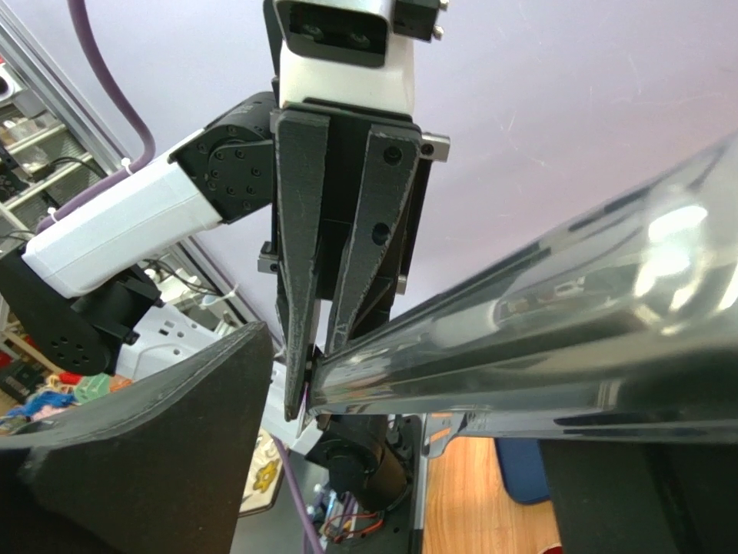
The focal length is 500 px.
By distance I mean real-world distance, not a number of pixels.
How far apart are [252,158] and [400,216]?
12.3 cm

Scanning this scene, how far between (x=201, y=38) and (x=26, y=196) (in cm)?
381.4

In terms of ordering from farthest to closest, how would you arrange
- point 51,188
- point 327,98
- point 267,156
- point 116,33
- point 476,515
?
point 51,188
point 116,33
point 476,515
point 267,156
point 327,98

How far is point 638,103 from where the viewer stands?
55.9cm

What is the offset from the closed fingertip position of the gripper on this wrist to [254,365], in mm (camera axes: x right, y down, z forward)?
(-34, 3, -37)

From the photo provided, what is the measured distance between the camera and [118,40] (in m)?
0.624

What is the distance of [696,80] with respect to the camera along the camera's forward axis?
53.2 centimetres

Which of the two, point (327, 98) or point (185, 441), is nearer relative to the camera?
point (185, 441)

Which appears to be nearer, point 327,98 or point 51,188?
point 327,98

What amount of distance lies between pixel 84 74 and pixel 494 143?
21.57 inches

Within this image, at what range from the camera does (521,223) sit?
68.3 centimetres

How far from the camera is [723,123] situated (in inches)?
21.72

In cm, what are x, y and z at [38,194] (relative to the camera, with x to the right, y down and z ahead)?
(-240.2, -60.3, 372.6)

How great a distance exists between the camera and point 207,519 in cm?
8.4

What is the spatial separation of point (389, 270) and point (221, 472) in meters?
0.163

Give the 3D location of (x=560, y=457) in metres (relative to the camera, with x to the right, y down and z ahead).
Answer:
(0.036, 0.033, 0.089)

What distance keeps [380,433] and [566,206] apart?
1.278ft

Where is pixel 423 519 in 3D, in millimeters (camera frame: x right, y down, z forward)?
(59, 257, 522)

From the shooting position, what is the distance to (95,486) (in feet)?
0.187

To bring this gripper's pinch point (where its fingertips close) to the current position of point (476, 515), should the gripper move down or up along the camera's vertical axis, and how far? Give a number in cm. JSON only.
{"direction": "down", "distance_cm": 22.3}

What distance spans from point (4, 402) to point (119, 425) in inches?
157.72

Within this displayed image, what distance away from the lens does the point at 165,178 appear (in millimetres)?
334

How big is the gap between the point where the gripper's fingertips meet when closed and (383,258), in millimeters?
94

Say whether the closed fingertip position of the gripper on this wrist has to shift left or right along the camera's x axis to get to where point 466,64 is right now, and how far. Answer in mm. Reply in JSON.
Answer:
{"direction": "right", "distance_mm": 106}

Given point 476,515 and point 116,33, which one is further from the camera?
point 116,33

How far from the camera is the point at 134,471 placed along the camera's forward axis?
0.208 ft

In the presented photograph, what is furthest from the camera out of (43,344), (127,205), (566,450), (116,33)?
(116,33)
